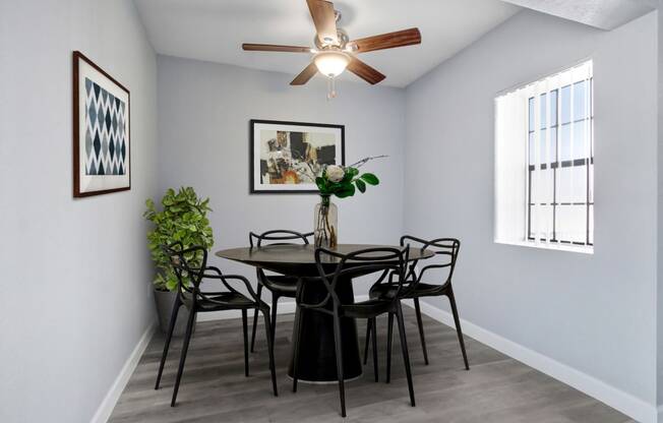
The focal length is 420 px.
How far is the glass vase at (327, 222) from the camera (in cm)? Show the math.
Edges: (326, 194), (326, 248)
Physical size ≈ 36.5 cm
Size in the image = 248 − 194 = 54 px
Distance from the camera = focal length × physical size / size in the image = 420 × 36.5 / 54 = 283.9 cm
